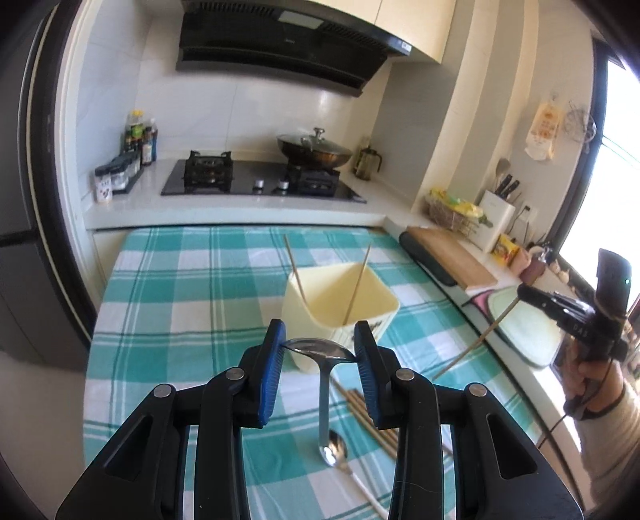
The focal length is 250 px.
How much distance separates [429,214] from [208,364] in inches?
42.96

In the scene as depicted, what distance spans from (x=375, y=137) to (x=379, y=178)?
0.839 feet

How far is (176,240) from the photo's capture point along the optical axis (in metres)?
0.575

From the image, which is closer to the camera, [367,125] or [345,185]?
[345,185]

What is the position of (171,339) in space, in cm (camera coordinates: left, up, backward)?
(25.5, -12.9, -36.1)

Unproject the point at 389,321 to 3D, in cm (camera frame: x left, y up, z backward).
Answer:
(-11.7, -9.4, -38.9)

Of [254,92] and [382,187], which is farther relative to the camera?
[382,187]

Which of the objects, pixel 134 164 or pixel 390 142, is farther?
pixel 390 142

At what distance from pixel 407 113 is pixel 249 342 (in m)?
1.210

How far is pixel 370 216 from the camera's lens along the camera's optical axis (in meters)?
0.877

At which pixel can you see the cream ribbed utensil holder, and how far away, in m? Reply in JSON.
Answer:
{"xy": [340, 304], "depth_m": 0.494}

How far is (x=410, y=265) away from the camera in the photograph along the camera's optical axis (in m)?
0.765

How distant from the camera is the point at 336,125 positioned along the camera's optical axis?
1.180 meters

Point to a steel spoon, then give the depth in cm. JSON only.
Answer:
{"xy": [324, 360], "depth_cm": 10.8}

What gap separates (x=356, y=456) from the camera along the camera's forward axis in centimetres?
28.1

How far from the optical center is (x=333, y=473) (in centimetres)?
25.3

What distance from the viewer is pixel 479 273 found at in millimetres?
677

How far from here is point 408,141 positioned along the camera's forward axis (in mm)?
1030

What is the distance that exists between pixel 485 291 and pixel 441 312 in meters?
0.182
